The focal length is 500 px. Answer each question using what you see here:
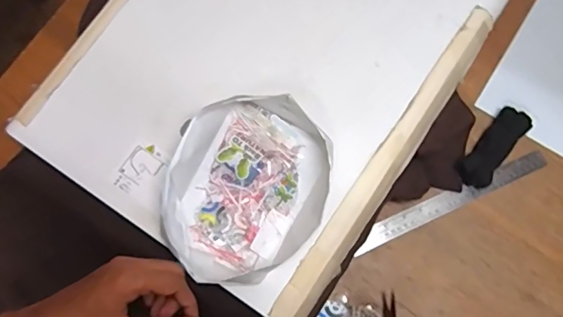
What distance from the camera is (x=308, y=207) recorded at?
54.3cm

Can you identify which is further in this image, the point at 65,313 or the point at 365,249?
the point at 365,249

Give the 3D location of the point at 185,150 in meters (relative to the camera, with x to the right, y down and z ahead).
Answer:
(-0.099, -0.008, 0.513)

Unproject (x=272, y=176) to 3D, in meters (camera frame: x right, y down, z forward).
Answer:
(-0.009, 0.020, 0.545)

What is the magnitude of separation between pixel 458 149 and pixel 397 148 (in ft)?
0.68

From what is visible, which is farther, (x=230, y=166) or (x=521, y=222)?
(x=521, y=222)

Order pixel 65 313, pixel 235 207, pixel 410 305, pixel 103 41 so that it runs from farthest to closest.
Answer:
pixel 410 305, pixel 103 41, pixel 235 207, pixel 65 313

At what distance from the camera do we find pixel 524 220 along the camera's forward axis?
703 millimetres

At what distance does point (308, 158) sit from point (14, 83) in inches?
20.06

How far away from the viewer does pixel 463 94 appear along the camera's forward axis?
0.75 metres

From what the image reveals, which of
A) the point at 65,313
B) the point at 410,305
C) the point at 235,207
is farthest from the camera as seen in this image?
the point at 410,305

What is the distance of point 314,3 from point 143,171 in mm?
285

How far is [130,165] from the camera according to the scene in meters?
0.56

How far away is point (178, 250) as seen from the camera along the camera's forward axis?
19.53 inches

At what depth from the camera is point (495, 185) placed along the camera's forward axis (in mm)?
716

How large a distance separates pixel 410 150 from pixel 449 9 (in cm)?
17.8

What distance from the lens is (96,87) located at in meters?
0.60

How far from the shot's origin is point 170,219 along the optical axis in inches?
19.51

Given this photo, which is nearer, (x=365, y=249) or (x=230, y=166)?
(x=230, y=166)

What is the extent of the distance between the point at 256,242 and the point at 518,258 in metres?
0.39

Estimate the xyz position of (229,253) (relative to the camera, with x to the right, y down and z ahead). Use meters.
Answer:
(-0.055, 0.101, 0.533)

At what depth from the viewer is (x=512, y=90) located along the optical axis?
0.77 meters

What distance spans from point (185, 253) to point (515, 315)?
0.46 metres
